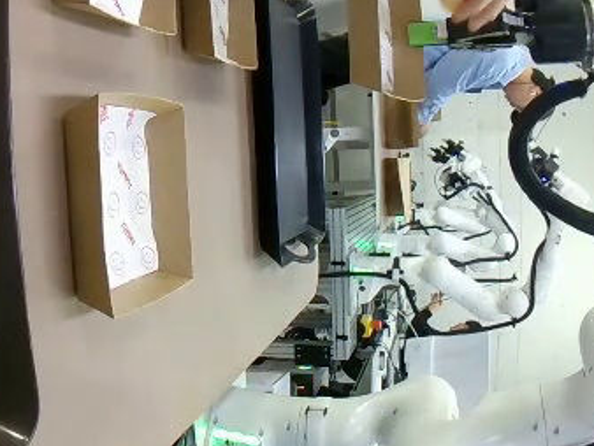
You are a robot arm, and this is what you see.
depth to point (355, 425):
95.0 centimetres
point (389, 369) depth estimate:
272.2 centimetres
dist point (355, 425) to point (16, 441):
72.9 centimetres
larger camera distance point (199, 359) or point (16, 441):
point (199, 359)
